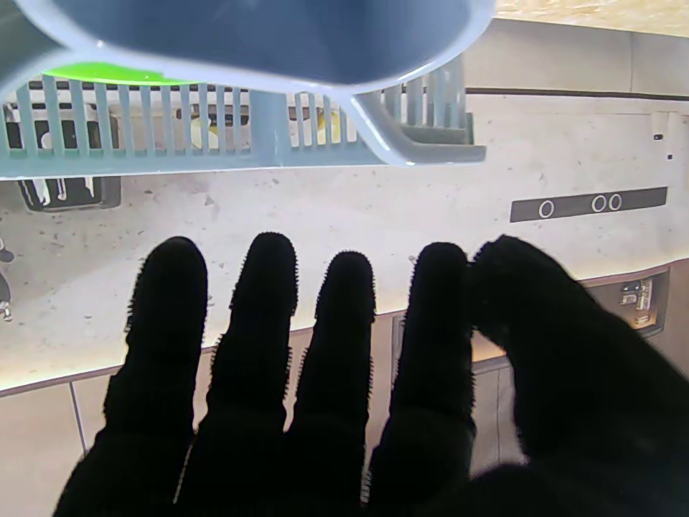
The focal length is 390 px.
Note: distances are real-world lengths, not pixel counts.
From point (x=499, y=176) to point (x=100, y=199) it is 23 inches.
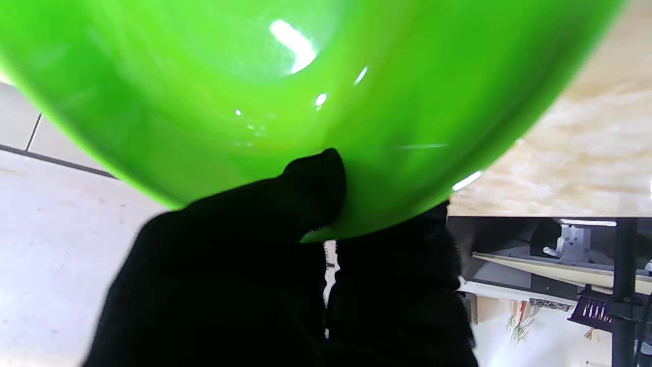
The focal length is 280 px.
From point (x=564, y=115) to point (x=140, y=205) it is 22 inches.
